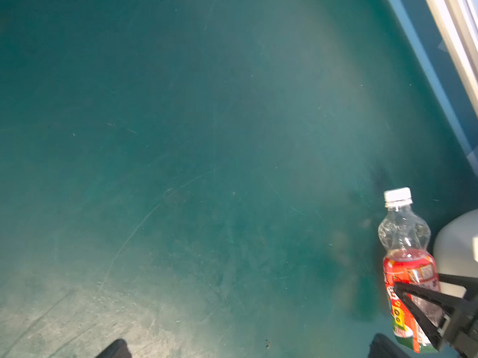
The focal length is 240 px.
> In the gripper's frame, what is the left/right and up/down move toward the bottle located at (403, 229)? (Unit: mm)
It's 216 mm to the right and 89 mm down.
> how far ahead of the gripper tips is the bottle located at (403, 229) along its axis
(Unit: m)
Approximately 0.215 m.
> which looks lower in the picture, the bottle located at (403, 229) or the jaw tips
The jaw tips are lower in the picture.
